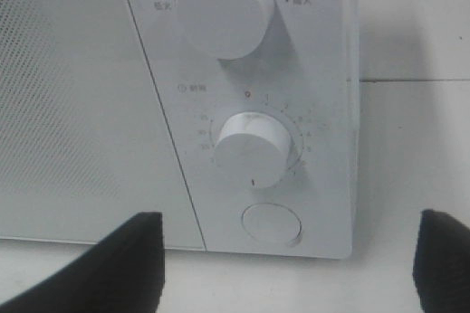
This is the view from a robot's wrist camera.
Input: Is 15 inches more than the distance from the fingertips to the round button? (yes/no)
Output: Yes.
